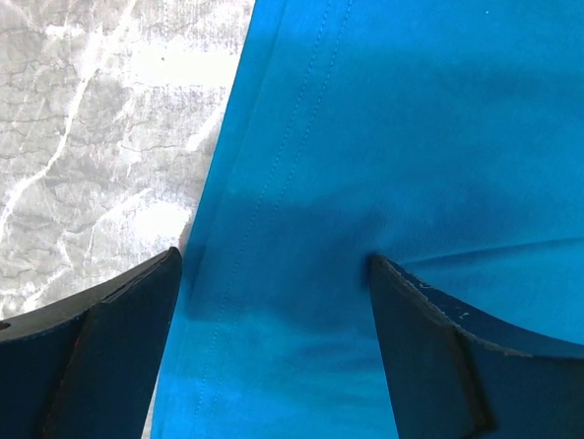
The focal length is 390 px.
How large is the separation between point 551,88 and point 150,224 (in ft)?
0.511

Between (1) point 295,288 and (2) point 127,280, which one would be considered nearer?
(2) point 127,280

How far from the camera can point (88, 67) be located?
0.445 ft

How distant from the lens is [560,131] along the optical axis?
13.8 cm

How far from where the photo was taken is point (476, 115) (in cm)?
13.8

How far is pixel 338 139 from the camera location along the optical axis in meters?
0.142

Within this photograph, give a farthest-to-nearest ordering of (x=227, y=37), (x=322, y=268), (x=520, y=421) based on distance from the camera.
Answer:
(x=322, y=268) > (x=227, y=37) > (x=520, y=421)

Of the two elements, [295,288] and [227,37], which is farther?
[295,288]

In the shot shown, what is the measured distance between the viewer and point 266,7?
12.8 centimetres

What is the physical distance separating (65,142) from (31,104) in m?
0.018

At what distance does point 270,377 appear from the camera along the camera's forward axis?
16.9 cm

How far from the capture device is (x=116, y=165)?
146mm

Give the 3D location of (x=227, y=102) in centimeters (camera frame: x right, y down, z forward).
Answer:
(-2.3, -4.2, 13.8)

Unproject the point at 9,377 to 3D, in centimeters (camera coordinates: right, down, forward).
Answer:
(-4.5, 2.5, 6.0)

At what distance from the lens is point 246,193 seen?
0.484ft

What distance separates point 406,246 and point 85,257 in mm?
131

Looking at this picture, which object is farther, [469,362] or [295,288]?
[295,288]

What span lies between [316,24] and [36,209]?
0.129 metres

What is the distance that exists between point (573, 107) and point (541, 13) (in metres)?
0.035

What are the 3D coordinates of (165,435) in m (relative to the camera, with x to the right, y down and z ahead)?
(-0.059, 0.100, 0.178)

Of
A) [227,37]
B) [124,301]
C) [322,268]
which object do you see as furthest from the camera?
[322,268]

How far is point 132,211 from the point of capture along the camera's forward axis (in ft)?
0.495

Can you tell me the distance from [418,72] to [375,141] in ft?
0.090
